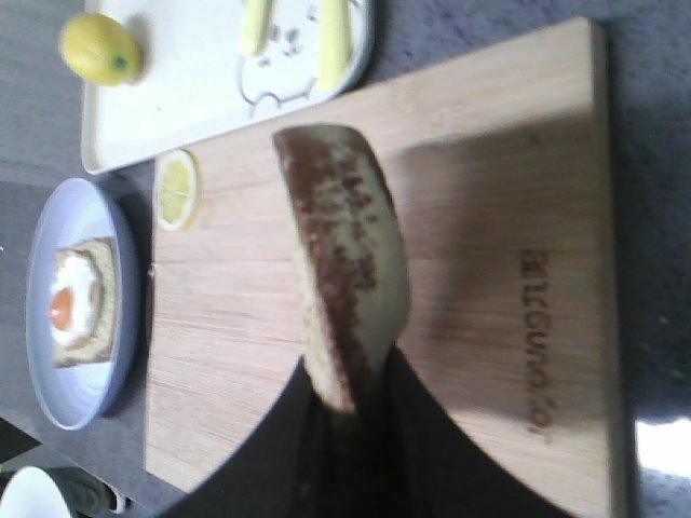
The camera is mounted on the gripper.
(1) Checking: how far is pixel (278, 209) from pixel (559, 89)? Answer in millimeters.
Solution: 167 millimeters.
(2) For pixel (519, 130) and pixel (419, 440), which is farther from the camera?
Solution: Pixel (519, 130).
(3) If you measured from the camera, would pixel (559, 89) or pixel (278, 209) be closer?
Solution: Pixel (559, 89).
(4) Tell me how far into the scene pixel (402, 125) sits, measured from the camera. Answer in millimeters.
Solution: 253 millimeters.
